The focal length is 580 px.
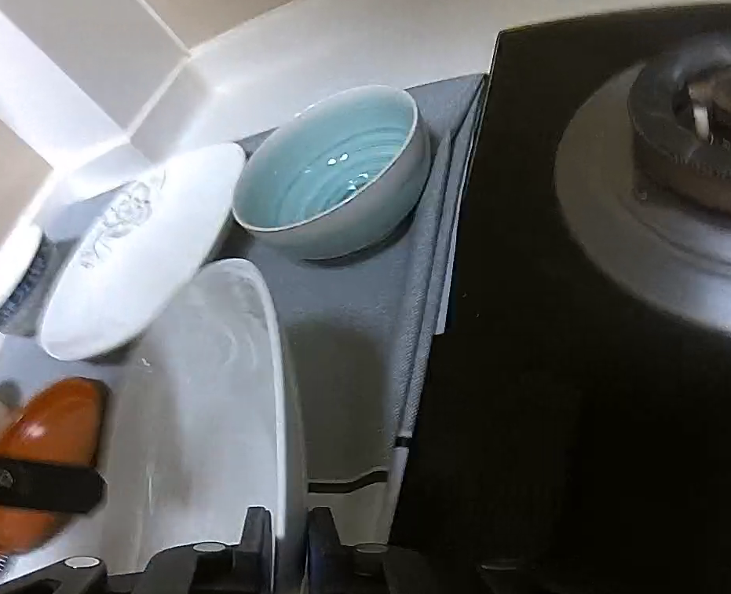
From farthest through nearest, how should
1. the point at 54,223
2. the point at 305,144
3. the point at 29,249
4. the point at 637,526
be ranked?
the point at 54,223, the point at 29,249, the point at 305,144, the point at 637,526

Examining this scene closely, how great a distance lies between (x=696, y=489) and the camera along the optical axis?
172mm

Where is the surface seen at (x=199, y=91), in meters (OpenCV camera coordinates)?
(-0.181, -0.239, 0.623)

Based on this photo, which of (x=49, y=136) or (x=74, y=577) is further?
(x=49, y=136)

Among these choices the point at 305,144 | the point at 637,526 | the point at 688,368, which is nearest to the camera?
the point at 637,526

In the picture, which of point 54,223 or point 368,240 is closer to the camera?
point 368,240

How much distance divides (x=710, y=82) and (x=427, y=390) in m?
0.199

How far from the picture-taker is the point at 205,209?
1.395 ft

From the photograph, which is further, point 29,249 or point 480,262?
point 29,249

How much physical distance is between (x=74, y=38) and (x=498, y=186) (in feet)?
1.477

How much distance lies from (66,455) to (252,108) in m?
0.365

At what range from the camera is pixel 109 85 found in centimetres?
53.2

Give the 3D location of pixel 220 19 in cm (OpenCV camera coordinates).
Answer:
(-14.5, -30.6, 57.3)

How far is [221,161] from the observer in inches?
17.10

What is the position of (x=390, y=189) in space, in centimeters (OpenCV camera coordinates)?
(1.3, -5.3, 28.9)

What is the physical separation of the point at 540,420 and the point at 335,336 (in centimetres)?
12.0

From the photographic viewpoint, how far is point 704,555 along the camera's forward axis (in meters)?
0.157

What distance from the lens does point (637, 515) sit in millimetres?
177

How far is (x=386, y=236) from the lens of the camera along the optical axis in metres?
0.327

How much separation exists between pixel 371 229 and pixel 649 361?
0.152m

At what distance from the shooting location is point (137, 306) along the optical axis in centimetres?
39.7

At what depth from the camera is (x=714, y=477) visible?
17.1 cm

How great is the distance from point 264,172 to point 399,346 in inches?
6.14
